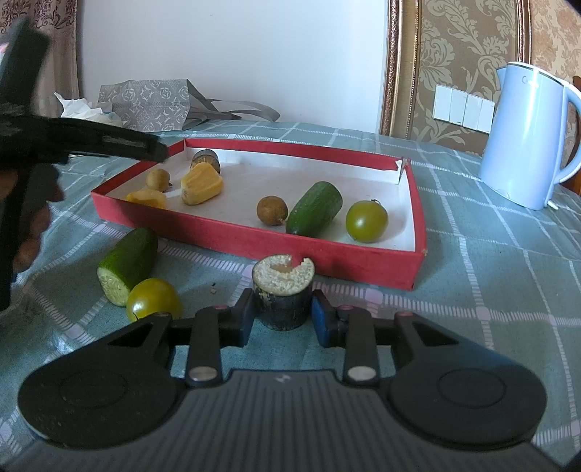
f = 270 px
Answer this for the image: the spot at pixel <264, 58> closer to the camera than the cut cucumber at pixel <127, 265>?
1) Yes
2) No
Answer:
2
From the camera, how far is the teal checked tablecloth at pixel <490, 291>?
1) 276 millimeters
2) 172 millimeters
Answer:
2
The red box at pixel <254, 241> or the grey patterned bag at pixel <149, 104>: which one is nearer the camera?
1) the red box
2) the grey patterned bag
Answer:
1
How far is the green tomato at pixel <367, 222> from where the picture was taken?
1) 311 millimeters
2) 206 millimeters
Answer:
2
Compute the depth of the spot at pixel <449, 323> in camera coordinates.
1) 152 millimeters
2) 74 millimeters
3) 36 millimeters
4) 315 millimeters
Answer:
1
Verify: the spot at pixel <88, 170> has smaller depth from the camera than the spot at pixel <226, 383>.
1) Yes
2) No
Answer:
2
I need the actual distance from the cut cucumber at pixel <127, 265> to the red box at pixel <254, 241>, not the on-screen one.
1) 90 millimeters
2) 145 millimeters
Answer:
1
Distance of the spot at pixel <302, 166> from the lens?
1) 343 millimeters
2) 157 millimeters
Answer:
1
